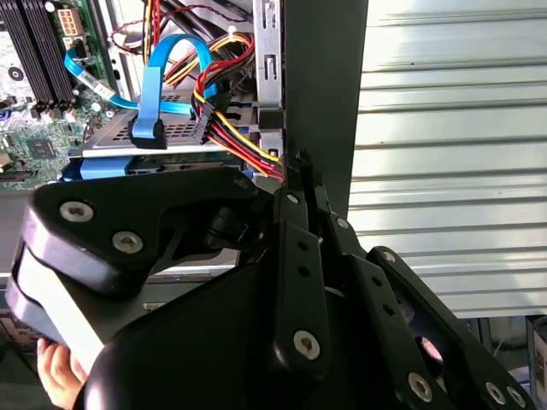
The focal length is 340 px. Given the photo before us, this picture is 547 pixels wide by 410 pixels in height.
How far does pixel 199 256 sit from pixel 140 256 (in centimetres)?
4.6

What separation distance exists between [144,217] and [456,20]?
339mm

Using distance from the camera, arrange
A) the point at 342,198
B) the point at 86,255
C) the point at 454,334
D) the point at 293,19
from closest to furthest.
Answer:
the point at 86,255 < the point at 454,334 < the point at 293,19 < the point at 342,198

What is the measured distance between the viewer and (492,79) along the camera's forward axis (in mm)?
329

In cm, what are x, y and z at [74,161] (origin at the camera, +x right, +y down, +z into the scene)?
(-12.2, -2.6, 20.6)

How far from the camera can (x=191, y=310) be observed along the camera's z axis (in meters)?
0.070

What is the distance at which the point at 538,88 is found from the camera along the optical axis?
33.5 cm

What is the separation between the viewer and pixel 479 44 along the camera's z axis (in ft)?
1.023

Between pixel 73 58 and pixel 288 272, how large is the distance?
27.4 centimetres

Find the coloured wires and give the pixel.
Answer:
(235, 128)

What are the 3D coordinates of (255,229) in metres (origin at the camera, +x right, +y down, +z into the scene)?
(-0.006, 0.009, 0.119)

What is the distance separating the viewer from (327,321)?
7.4 cm

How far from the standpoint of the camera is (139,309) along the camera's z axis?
0.238 ft

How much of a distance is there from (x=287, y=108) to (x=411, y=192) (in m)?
0.287

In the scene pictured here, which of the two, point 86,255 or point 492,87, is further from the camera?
point 492,87

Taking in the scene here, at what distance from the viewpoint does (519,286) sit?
1.612ft

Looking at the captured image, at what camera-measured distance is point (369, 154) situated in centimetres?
37.3

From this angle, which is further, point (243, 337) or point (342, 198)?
point (342, 198)
